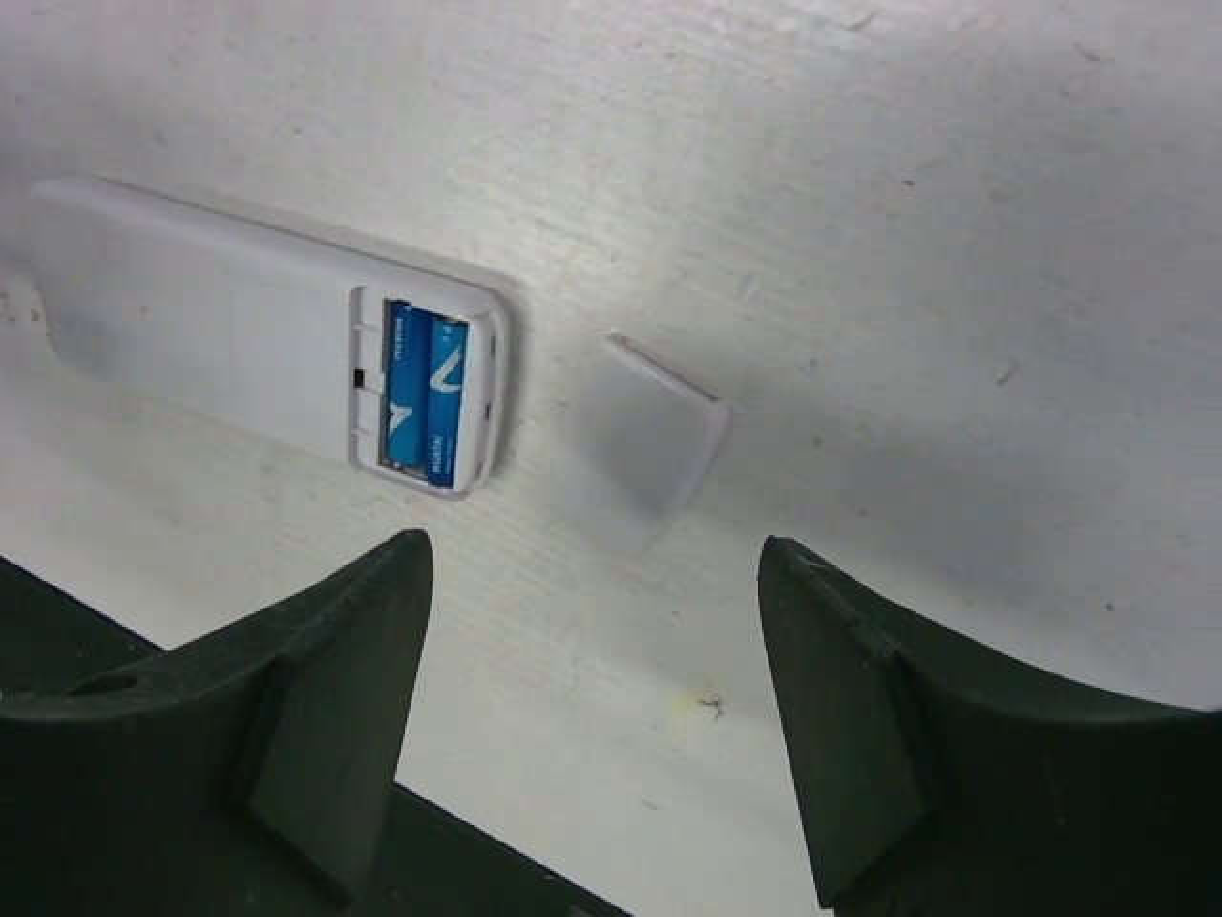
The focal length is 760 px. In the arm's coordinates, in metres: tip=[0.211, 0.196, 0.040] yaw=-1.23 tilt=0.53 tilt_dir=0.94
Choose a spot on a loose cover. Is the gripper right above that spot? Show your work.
Loose cover: at (650, 446)
Going straight down, the gripper lands at: (647, 466)
Error right in the picture ≈ 0.001 m
Error up in the picture ≈ 0.006 m
Picture right, in the arm's axes = (cos(yaw), sin(yaw)) = (cos(-1.23), sin(-1.23)) = (0.334, -0.942)
Picture up, in the arm's axes = (-sin(yaw), cos(yaw)) = (0.942, 0.334)
Move = error right × picture right + error up × picture up = 0.001 × (0.334, -0.942) + 0.006 × (0.942, 0.334) = (0.006, 0.001) m
Target = tip + move = (0.211, 0.196) + (0.006, 0.001) = (0.217, 0.197) m
Distance to move = √(0.006² + 0.001²) = 0.006 m
Lined up (within 0.02 m)? 0.006 < 0.02, so yes
